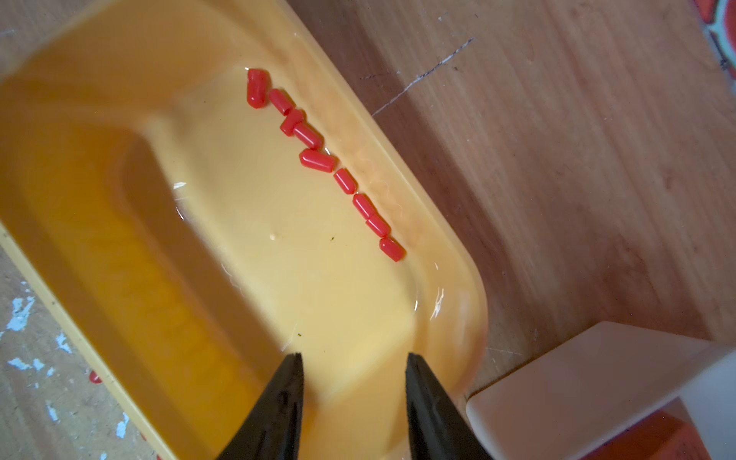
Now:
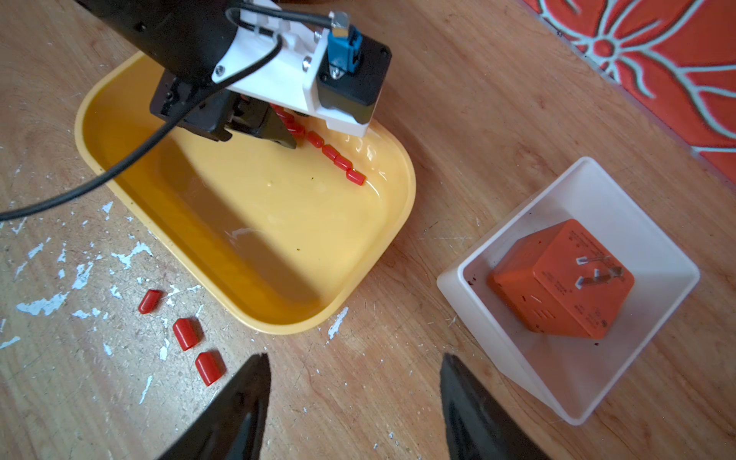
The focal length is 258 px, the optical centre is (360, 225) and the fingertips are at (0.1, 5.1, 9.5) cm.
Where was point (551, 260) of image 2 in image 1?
out of view
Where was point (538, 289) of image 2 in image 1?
out of view
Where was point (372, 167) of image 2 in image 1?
[417, 246]
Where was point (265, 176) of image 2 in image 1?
[267, 222]
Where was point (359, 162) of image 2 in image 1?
[401, 229]
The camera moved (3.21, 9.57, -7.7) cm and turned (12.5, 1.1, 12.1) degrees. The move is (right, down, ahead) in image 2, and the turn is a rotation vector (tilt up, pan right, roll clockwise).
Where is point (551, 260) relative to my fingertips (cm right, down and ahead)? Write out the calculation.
In image 1: out of view, so can't triangulate
Estimated depth ≈ 18.5 cm
Right of the camera = (x − centre x) × depth ÷ focal length = (551 − 360) × 18.5 ÷ 258 = 13.7 cm
Down from the camera = (y − centre y) × depth ÷ focal length = (260 − 225) × 18.5 ÷ 258 = 2.5 cm
From the fingertips = (right, down, depth) − fingertips = (13.7, 2.5, 18.5) − (0.1, 5.1, 9.5) = (13.6, -2.6, 9.0) cm
Would the fingertips close on that exact spot? no
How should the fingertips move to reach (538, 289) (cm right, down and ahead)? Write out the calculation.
In image 1: out of view, so can't triangulate
Estimated depth ≈ 18.6 cm
Right of the camera ≈ 12.8 cm
Down from the camera ≈ 4.3 cm
From the fingertips = (right, down, depth) − fingertips = (12.8, 4.3, 18.6) − (0.1, 5.1, 9.5) = (12.7, -0.8, 9.1) cm
Would the fingertips close on that exact spot? no
